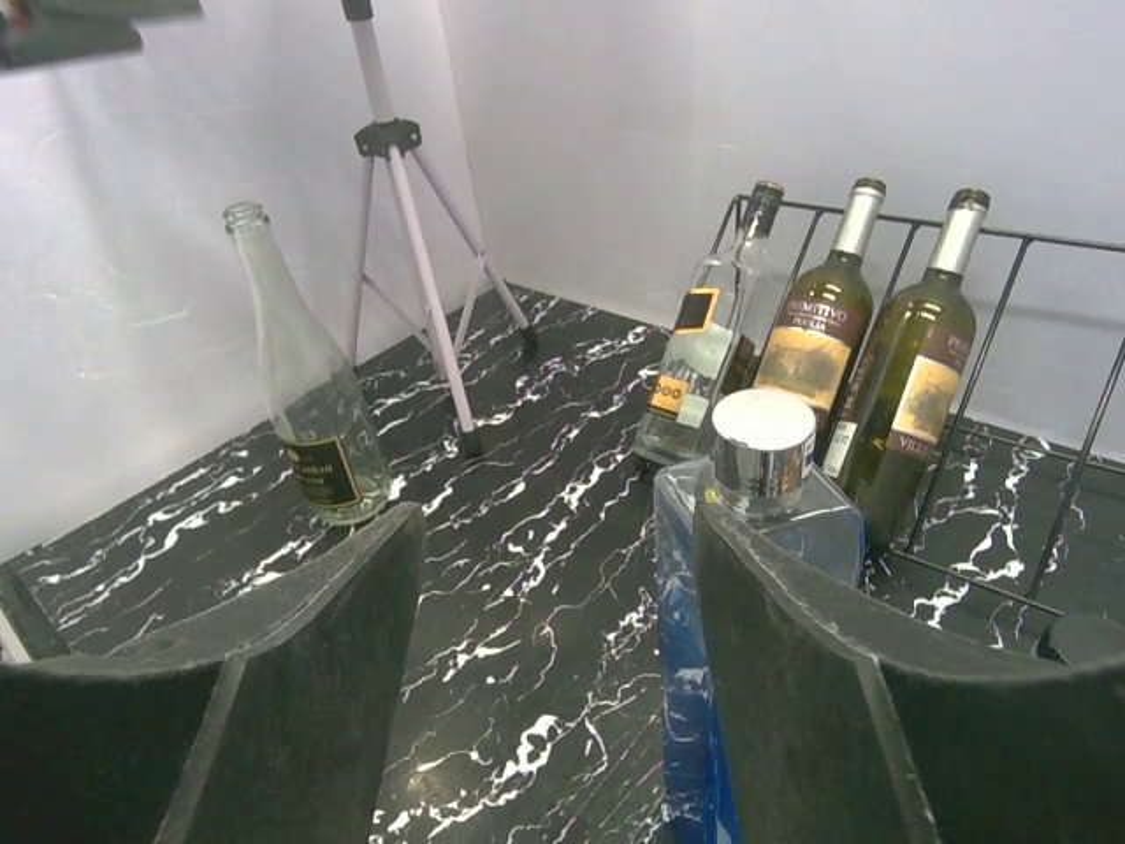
the bottle at 313,396 aperture needed (millimeters): 67
the bottle at 313,396 size along longest axis (millimeters): 296
